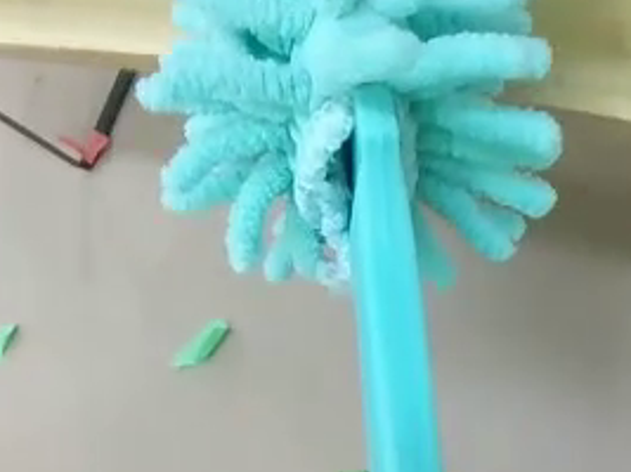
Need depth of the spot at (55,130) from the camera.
21.2in
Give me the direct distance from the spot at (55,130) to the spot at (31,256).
3.4in
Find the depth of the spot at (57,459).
17.8in
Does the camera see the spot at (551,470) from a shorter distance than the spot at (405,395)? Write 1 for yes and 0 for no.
0
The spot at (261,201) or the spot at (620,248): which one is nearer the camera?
the spot at (261,201)
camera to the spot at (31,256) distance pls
20.1in
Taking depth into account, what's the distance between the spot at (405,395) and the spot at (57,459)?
14.9in
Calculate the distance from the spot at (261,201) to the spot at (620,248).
9.3in
